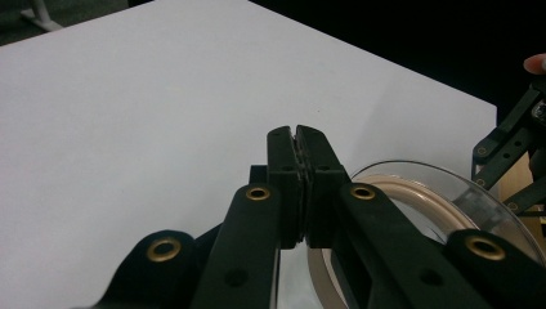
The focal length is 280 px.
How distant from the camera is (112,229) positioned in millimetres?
185

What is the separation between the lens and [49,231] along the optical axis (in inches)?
6.93

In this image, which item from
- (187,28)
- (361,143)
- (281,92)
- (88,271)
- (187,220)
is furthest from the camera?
(187,28)

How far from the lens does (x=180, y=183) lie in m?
0.219

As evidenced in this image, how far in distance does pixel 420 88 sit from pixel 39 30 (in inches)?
75.80

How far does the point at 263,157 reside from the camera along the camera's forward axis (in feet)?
0.839

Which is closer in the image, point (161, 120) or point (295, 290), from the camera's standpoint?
point (295, 290)

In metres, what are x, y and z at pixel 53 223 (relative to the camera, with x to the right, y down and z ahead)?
(-0.142, 0.044, 0.179)

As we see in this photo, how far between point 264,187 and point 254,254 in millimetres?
26

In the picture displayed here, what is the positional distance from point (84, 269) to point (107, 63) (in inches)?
8.75

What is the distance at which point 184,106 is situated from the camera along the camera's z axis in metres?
0.279

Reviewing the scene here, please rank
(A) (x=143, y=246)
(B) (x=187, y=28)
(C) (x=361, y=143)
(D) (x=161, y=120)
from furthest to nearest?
(B) (x=187, y=28) → (C) (x=361, y=143) → (D) (x=161, y=120) → (A) (x=143, y=246)

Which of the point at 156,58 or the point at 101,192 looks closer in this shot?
the point at 101,192

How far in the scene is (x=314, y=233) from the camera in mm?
87

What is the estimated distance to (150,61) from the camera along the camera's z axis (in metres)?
0.317

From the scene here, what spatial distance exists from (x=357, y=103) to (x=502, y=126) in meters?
0.174

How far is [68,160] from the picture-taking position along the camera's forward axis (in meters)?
0.212

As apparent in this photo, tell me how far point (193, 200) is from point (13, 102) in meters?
0.181

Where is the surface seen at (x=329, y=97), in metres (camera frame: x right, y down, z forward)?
(0.068, -0.070, 0.341)

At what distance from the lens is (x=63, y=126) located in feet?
0.758

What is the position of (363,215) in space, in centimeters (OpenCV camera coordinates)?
(2.1, 1.4, 6.6)

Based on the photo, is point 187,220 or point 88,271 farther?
point 187,220

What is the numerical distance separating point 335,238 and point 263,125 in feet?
0.694
